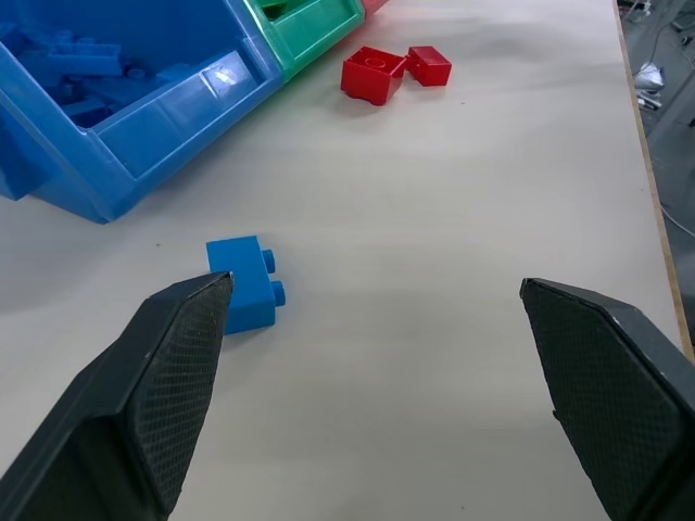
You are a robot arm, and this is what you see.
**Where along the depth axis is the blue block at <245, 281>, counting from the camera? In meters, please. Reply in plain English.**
Looking through the camera, the blue block at <245, 281> is about 0.146 m away.

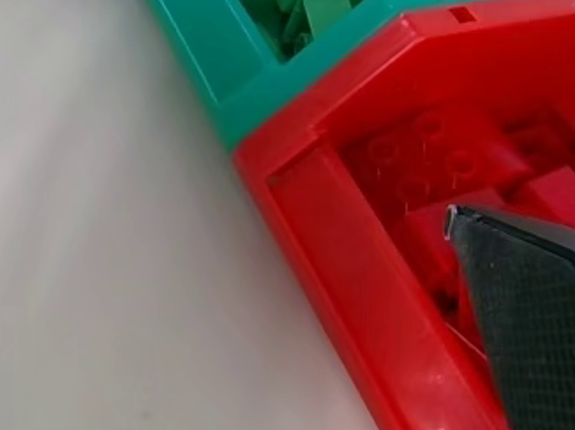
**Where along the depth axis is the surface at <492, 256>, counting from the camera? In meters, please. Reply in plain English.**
Looking through the camera, the surface at <492, 256> is about 0.097 m away.

